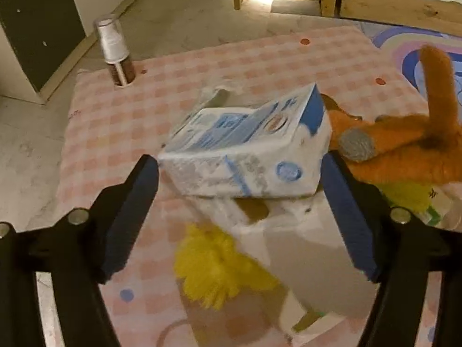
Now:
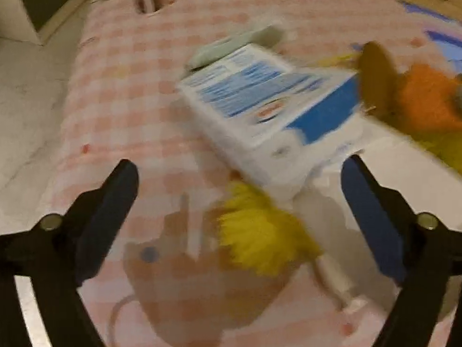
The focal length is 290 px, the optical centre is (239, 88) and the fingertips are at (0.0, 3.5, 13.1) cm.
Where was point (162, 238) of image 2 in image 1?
[138, 281]
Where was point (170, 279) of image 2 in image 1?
[144, 314]
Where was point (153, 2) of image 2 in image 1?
[124, 76]
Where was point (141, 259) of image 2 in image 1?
[121, 298]
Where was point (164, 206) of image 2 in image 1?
[139, 255]
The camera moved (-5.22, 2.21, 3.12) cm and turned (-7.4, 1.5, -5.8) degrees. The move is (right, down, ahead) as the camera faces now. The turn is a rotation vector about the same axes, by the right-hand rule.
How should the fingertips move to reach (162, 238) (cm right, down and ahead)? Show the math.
Same point in image 1: (138, 281)
Lens distortion: too large to triangulate
Depth by eye: about 17.2 cm
Right of the camera: about -5.2 cm
Down from the camera: about 10.1 cm
From the fingertips = (right, down, depth) - fingertips = (-5.2, 10.1, 17.2) - (0.0, 3.5, 13.1) = (-5.2, 6.6, 4.1) cm
Between the fingers? no
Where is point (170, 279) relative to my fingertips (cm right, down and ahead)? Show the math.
Same point in image 1: (144, 314)
Lens distortion: too large to triangulate
Depth by eye: about 15.4 cm
Right of the camera: about -4.4 cm
Down from the camera: about 12.3 cm
From the fingertips = (right, down, depth) - fingertips = (-4.4, 12.3, 15.4) - (0.0, 3.5, 13.1) = (-4.4, 8.8, 2.3) cm
Between the fingers? no
